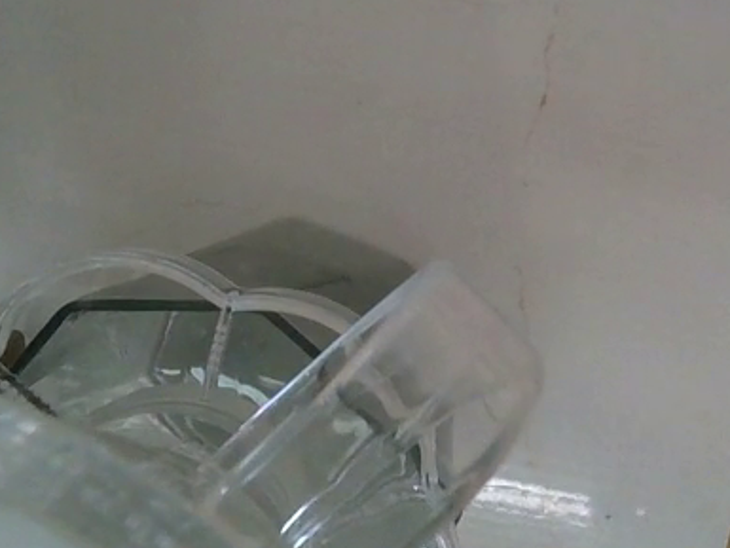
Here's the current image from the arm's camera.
Measured from the camera, the point at (x=378, y=52) is 20.9 centimetres away.
The point at (x=378, y=52) lies at a distance from the point at (x=581, y=492) of about 14.2 centimetres.
Seen from the camera, the point at (x=581, y=492) lies at a depth of 21.8 centimetres.
By my estimate, the point at (x=672, y=31) is 19.8 centimetres from the camera.
Seen from the camera, the point at (x=292, y=61) lies at a depth of 21.2 centimetres.
Looking through the camera, the point at (x=222, y=110) is about 21.7 centimetres away.
In the real scene, the point at (x=35, y=82) and the point at (x=294, y=44) are separated by 7.5 centimetres, point to point.
